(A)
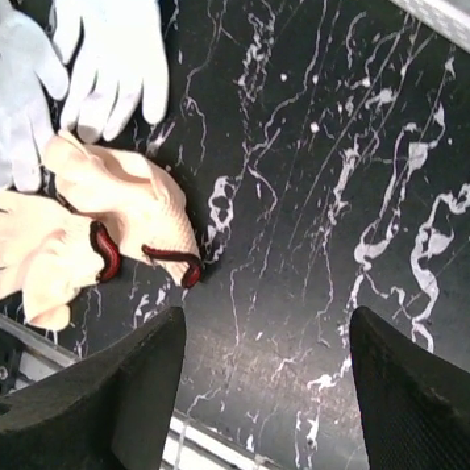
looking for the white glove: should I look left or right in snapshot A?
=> left
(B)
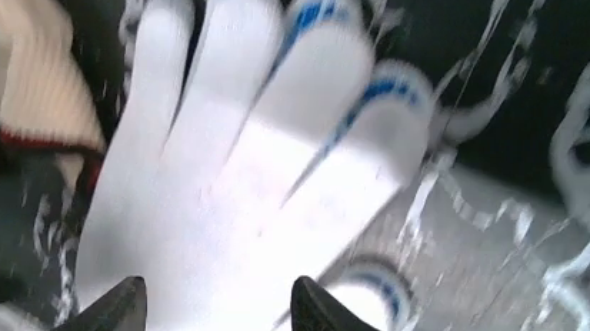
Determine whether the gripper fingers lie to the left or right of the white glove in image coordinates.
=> right
